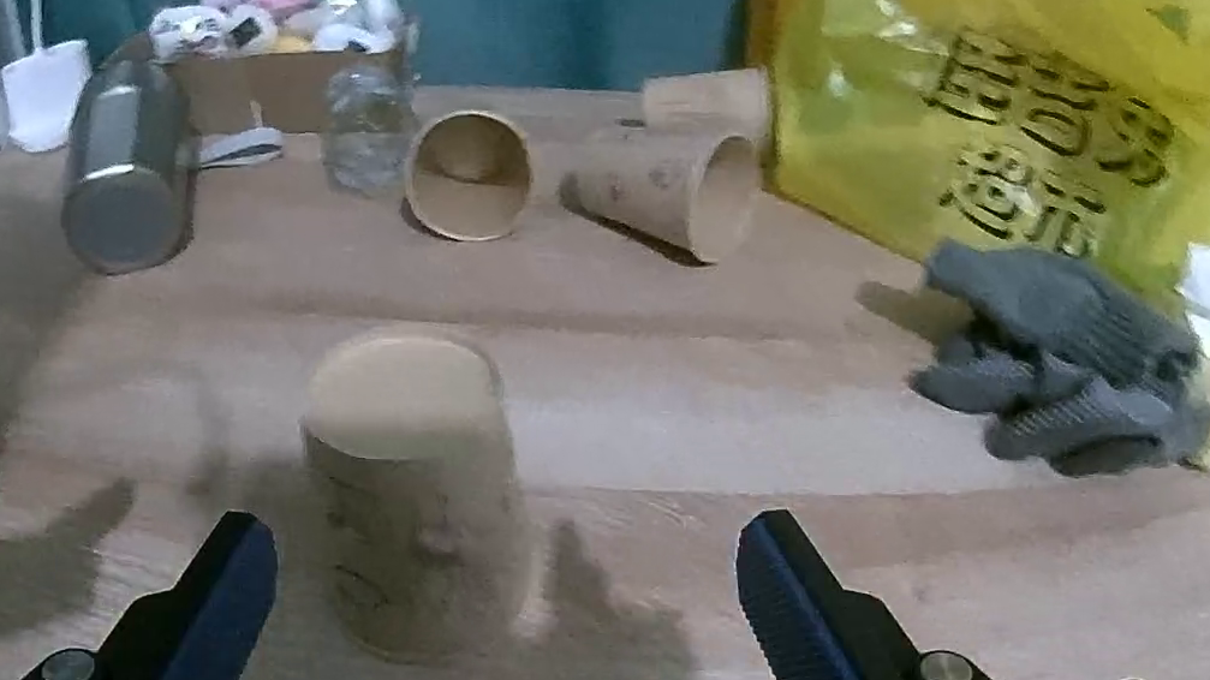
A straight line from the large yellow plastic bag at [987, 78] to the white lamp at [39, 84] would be 743mm long.
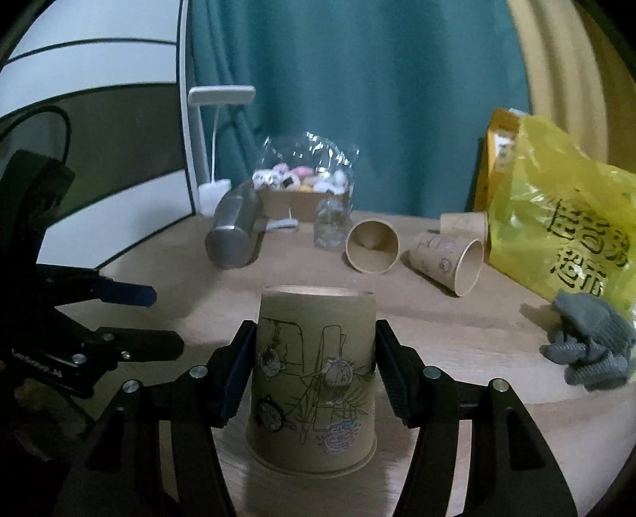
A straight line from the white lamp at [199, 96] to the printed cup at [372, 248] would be 462mm long.
